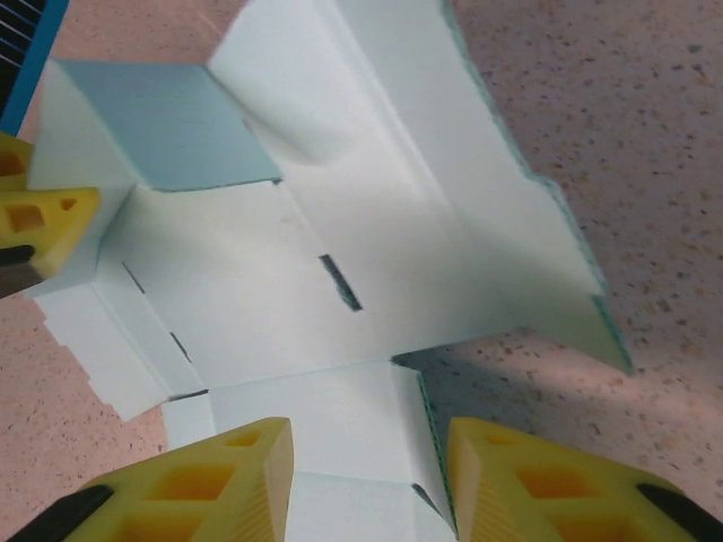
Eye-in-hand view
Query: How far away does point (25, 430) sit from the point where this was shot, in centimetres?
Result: 34.4
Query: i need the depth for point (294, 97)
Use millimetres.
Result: 110
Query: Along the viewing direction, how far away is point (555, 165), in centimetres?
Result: 19.2
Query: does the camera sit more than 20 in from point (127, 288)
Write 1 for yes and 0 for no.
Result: 0
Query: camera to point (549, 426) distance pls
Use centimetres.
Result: 17.0
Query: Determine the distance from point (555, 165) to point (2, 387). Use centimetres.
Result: 45.8
